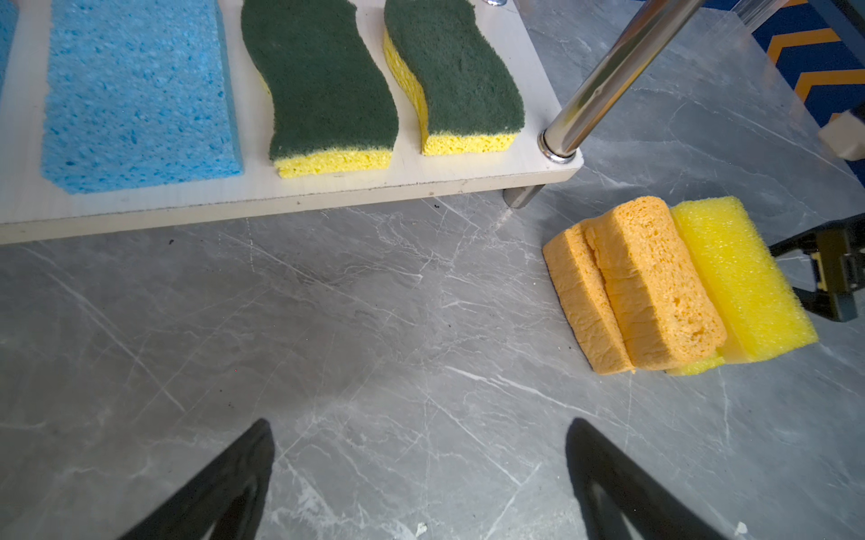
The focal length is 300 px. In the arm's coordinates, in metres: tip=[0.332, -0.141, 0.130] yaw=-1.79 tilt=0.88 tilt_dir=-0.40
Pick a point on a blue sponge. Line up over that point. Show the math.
Blue sponge: pixel (139, 104)
Where the gripper would land: (380, 418)
Offset right in the picture ~ -0.134 m
Offset up in the picture ~ 0.139 m
Picture right, in the arm's axes = (cos(yaw), sin(yaw)) = (cos(-1.79), sin(-1.79)) = (-0.217, -0.976)
Picture up, in the arm's axes = (-sin(yaw), cos(yaw)) = (0.976, -0.217)
Move = offset right * picture right + offset up * picture up = -0.134 * (-0.217, -0.976) + 0.139 * (0.976, -0.217) = (0.165, 0.101) m
Goal = tip + move = (0.332, -0.141) + (0.165, 0.101) = (0.497, -0.040) m
Length of the move = sqrt(0.165**2 + 0.101**2) = 0.193 m
Lined up before moving (within 0.02 m)? 0.193 >= 0.02, so no
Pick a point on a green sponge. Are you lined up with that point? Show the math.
Green sponge: pixel (334, 109)
Where the gripper would land: (380, 418)
Offset right in the picture ~ -0.041 m
Offset up in the picture ~ 0.147 m
Picture right, in the arm's axes = (cos(yaw), sin(yaw)) = (cos(-1.79), sin(-1.79)) = (-0.217, -0.976)
Picture up, in the arm's axes = (-sin(yaw), cos(yaw)) = (0.976, -0.217)
Move = offset right * picture right + offset up * picture up = -0.041 * (-0.217, -0.976) + 0.147 * (0.976, -0.217) = (0.152, 0.008) m
Goal = tip + move = (0.332, -0.141) + (0.152, 0.008) = (0.484, -0.133) m
Length of the move = sqrt(0.152**2 + 0.008**2) = 0.152 m
Lined up (within 0.02 m)? 0.152 >= 0.02, so no
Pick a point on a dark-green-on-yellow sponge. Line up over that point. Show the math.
Dark-green-on-yellow sponge: pixel (454, 79)
Where the gripper would land: (380, 418)
Offset right in the picture ~ 0.028 m
Offset up in the picture ~ 0.186 m
Picture right, in the arm's axes = (cos(yaw), sin(yaw)) = (cos(-1.79), sin(-1.79)) = (-0.217, -0.976)
Picture up, in the arm's axes = (-sin(yaw), cos(yaw)) = (0.976, -0.217)
Move = offset right * picture right + offset up * picture up = 0.028 * (-0.217, -0.976) + 0.186 * (0.976, -0.217) = (0.175, -0.068) m
Goal = tip + move = (0.332, -0.141) + (0.175, -0.068) = (0.507, -0.209) m
Length of the move = sqrt(0.175**2 + (-0.068)**2) = 0.188 m
Lined up before moving (within 0.02 m)? 0.188 >= 0.02, so no
